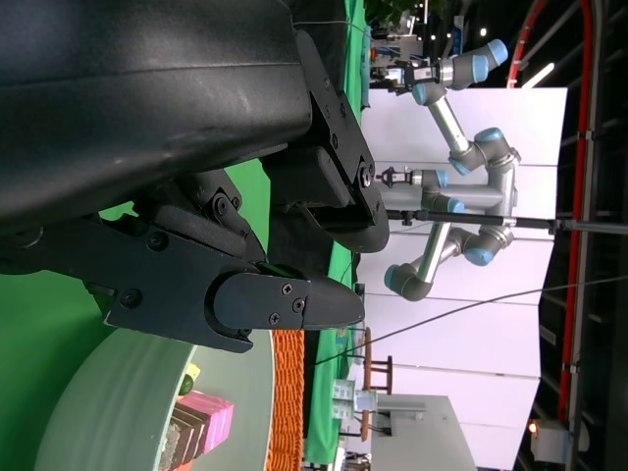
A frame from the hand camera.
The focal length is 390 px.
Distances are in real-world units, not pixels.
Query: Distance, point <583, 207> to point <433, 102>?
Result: approximately 3.51 m
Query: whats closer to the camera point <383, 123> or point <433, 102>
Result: point <433, 102>
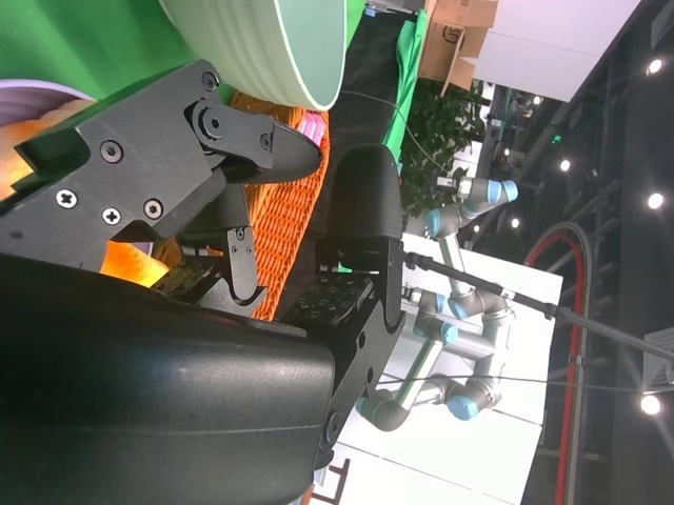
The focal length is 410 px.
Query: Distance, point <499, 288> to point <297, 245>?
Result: approximately 0.67 m
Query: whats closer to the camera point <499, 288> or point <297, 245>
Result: point <297, 245>
